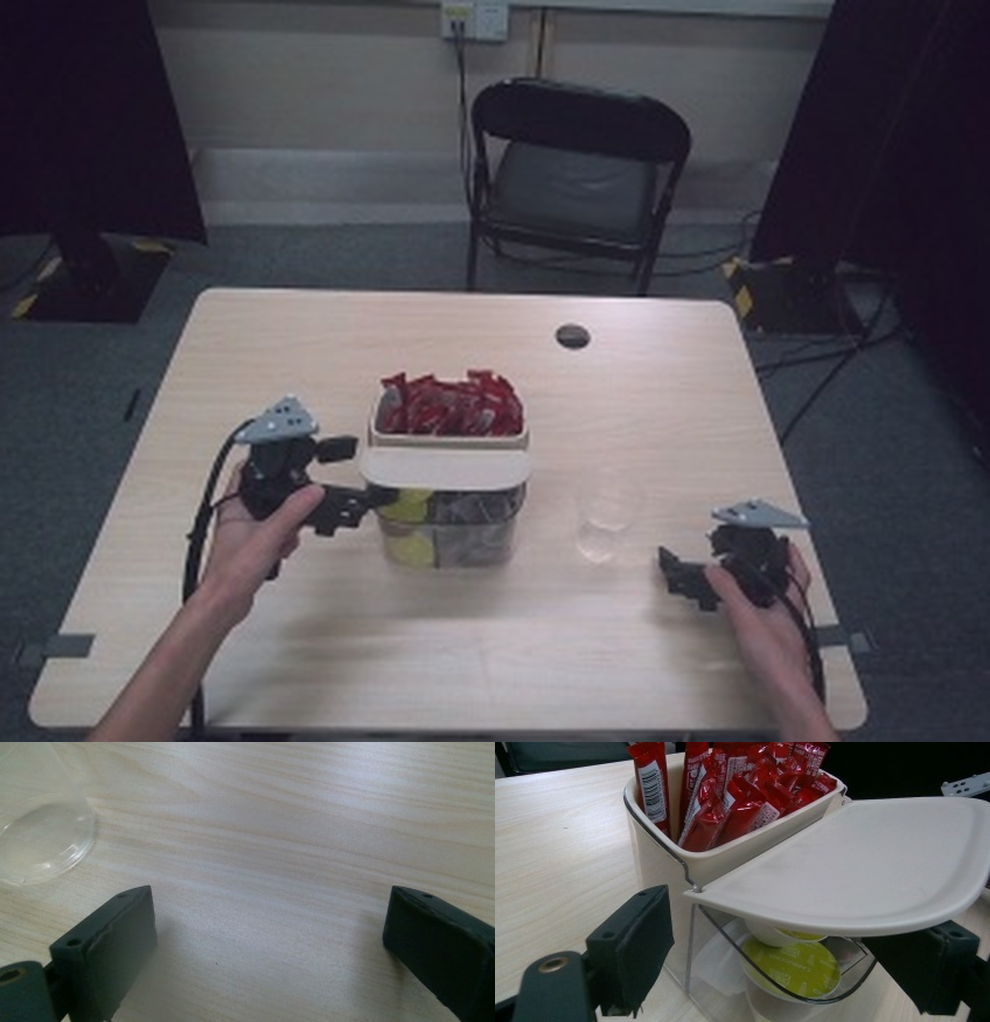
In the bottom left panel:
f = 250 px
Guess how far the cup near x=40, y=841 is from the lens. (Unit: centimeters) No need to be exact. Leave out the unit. 12
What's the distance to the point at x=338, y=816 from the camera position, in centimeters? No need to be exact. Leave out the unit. 13
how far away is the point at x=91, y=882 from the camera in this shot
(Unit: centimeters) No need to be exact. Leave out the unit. 11
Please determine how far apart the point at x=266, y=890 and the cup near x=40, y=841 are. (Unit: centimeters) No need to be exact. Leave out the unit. 11
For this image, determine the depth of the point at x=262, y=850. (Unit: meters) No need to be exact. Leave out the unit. 0.12
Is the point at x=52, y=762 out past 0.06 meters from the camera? yes
